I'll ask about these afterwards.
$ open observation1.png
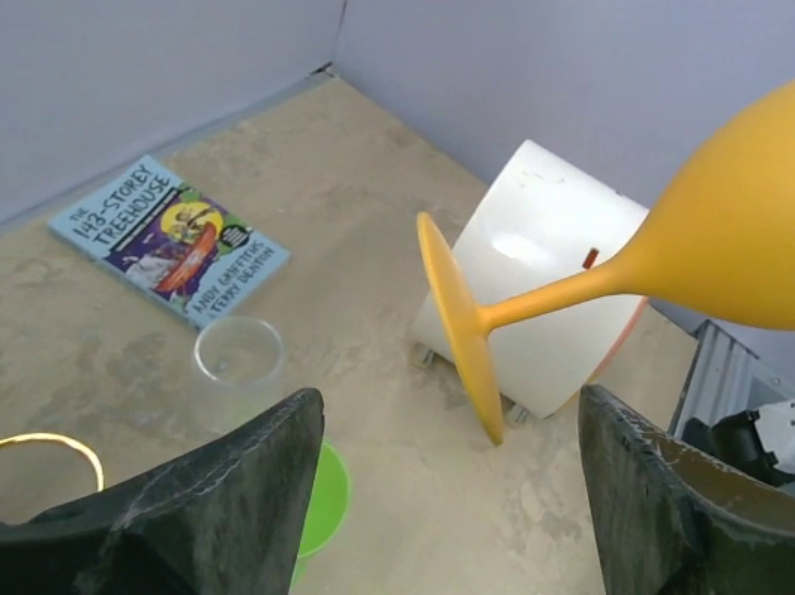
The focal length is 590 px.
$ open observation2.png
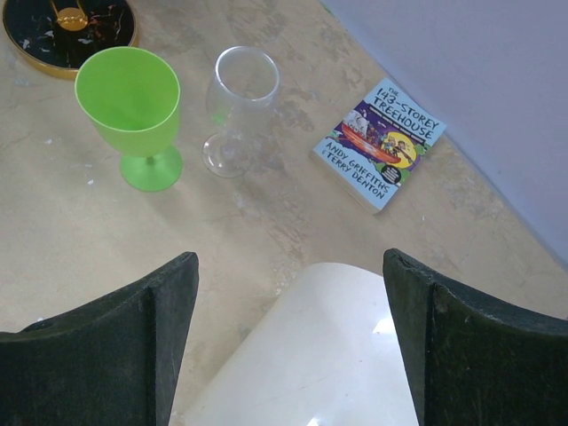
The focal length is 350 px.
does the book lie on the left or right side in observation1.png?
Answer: Left.
